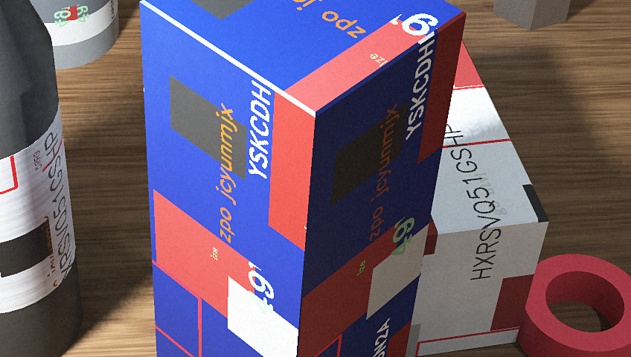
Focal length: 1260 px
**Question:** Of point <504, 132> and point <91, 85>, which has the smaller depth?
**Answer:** Point <504, 132>

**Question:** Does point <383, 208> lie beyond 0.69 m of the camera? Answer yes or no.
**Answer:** No

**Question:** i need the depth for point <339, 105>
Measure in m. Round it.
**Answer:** 0.32 m

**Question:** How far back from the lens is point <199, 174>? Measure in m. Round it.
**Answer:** 0.36 m

